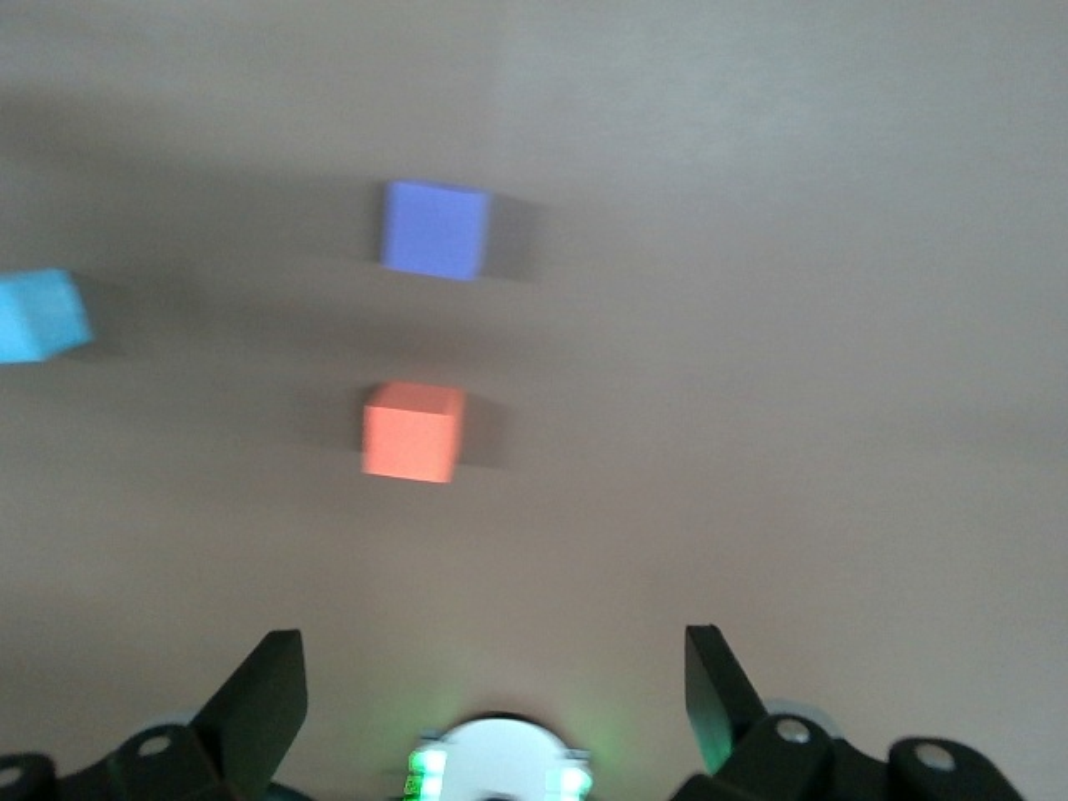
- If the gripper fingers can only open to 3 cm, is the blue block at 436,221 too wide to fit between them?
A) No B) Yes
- B) Yes
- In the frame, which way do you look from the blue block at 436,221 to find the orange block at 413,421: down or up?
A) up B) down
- B) down
